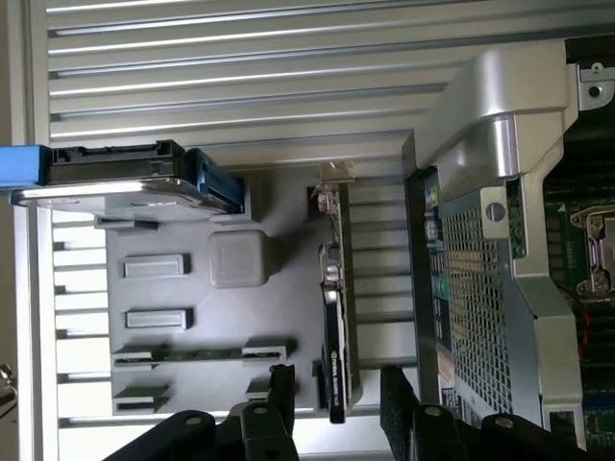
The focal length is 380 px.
Where along the depth axis is the thin black-and-green gpu card @ column 333, row 316, counting from the camera? No need to be exact. Say it as you would aloud.
Twenty-five centimetres

What's the camera's distance to the point at column 108, row 61? No need to be exact. Say it as you would aloud.
Thirty-five centimetres

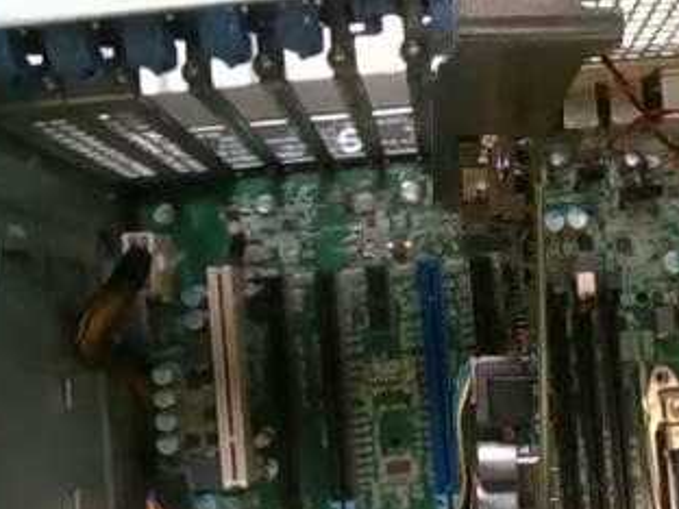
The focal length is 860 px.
Where along the depth axis is the point at column 183, row 503, counting from the camera? No need to be exact. Say it as you would aloud.
Thirty-four centimetres

What's the camera's distance to the point at column 173, row 38? No need to be exact. Say it as you would aloud.
Twenty-four centimetres

